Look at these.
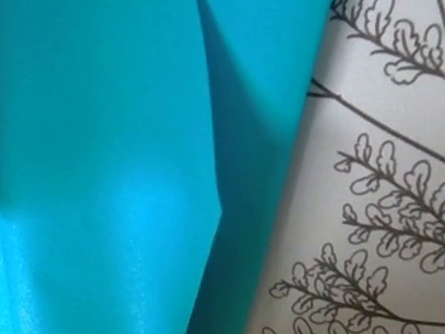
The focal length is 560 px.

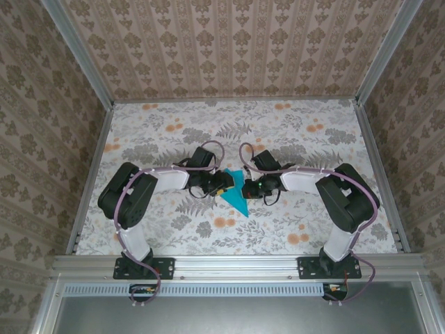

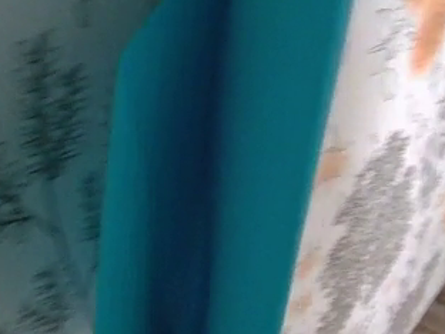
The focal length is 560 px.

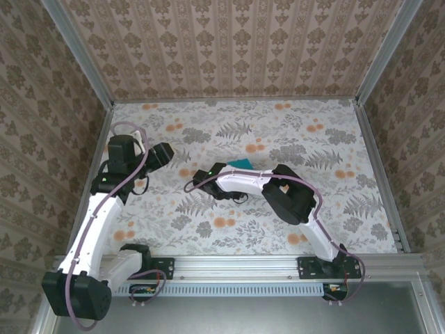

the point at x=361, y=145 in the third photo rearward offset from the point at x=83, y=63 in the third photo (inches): 4.9
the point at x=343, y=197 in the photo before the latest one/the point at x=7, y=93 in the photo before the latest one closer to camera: point at x=7, y=93 in the photo before the latest one
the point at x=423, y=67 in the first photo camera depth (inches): 2.9
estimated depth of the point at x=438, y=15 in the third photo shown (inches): 8.7
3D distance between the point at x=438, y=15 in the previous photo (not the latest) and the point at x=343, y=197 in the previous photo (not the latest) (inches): 2.9
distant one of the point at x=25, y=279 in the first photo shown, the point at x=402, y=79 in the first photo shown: point at x=25, y=279 in the first photo shown
